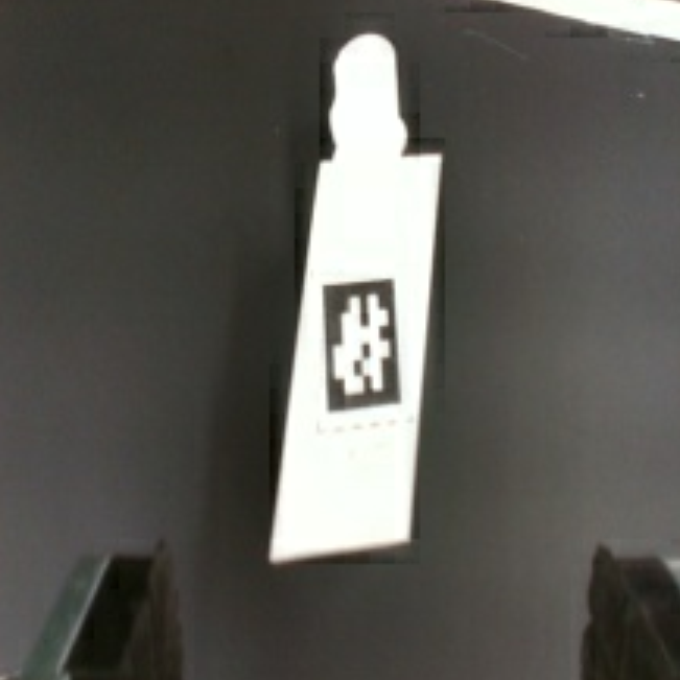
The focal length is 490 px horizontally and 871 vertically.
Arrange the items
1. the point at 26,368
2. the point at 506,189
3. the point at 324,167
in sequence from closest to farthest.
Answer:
1. the point at 324,167
2. the point at 26,368
3. the point at 506,189

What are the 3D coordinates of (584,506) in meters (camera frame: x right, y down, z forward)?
(0.083, 0.032, 0.167)

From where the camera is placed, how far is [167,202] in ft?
0.561

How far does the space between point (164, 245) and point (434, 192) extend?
3.58 inches

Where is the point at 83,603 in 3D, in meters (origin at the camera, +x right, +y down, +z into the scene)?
(-0.038, 0.022, 0.074)

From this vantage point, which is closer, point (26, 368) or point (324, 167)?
point (324, 167)

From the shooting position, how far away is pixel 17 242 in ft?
0.541

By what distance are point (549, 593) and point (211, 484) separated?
0.366 ft

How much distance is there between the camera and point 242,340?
0.166 meters

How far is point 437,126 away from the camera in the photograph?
183mm

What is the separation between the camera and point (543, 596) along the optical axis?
161 mm

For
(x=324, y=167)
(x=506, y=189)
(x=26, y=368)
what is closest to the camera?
(x=324, y=167)

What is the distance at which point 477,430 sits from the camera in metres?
0.168

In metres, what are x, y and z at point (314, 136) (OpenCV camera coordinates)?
(-0.009, -0.042, 0.179)

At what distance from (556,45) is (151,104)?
0.153 meters

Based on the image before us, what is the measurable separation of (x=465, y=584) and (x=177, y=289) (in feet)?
0.359

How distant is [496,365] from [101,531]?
0.132 meters

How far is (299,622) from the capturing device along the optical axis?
154 mm

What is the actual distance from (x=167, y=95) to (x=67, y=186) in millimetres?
37

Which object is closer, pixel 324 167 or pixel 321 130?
pixel 324 167

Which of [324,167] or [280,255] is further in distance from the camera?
[280,255]

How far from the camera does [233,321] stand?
0.167 meters

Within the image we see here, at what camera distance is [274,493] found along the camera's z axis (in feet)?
0.523
